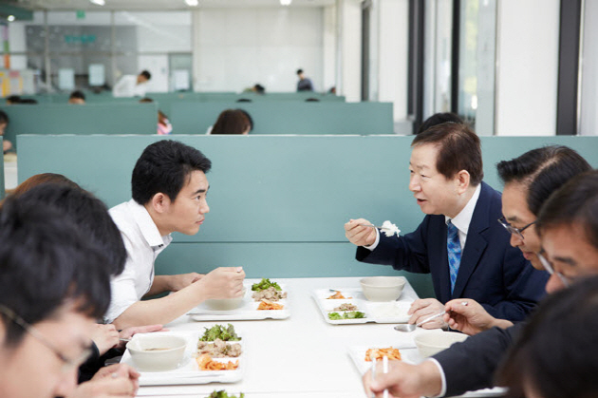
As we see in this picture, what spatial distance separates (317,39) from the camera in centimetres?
1269

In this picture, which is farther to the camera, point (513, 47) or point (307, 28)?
point (307, 28)

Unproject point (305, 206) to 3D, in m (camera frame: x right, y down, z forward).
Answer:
(0.02, 0.03, 2.41)

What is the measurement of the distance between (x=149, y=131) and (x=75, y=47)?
883 cm

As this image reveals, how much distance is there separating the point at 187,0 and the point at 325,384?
35.2 feet

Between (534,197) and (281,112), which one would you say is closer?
(534,197)

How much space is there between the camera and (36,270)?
77 centimetres

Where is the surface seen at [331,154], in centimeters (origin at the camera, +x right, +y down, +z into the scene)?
(12, -17, 241)

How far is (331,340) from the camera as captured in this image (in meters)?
1.66

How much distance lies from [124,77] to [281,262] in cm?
1093

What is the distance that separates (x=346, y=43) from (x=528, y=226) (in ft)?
28.6

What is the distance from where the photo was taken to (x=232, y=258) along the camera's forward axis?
239 cm

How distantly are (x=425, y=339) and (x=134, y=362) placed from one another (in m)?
0.67

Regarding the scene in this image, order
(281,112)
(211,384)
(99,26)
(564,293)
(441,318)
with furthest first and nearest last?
(99,26) → (281,112) → (441,318) → (211,384) → (564,293)

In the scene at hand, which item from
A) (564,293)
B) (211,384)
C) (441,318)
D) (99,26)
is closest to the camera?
(564,293)

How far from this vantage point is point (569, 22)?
310cm

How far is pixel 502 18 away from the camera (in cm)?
319

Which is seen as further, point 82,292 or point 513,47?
point 513,47

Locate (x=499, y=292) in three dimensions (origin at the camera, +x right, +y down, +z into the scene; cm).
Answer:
(60, 28, 194)

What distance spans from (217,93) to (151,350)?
6965 mm

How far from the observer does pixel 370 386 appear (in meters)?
1.16

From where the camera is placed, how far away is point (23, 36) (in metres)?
12.5

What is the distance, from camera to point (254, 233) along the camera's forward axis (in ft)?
7.88
